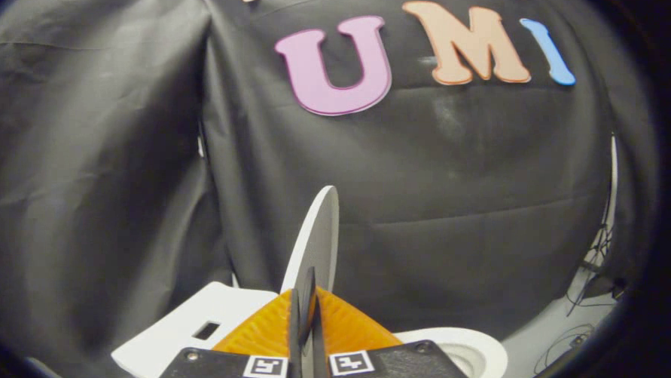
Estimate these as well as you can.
### I'd like the distance from the camera to point 411,161. [cm]
55.5 cm.

### I'd like the distance from the camera to point 142,261. [cm]
36.8 cm.

### I'd like the distance from the camera to point 433,144. [cm]
54.2 cm.

### I'd like the distance from the camera to point 190,272. [cm]
45.7 cm.

### I'd like the distance from the camera to point 201,179. [cm]
54.2 cm.

### I'd like the distance from the camera to point 306,189. [cm]
59.6 cm.

### Judging from the image, how far is point 306,189 from point 201,179 in cm?
26.9 cm.

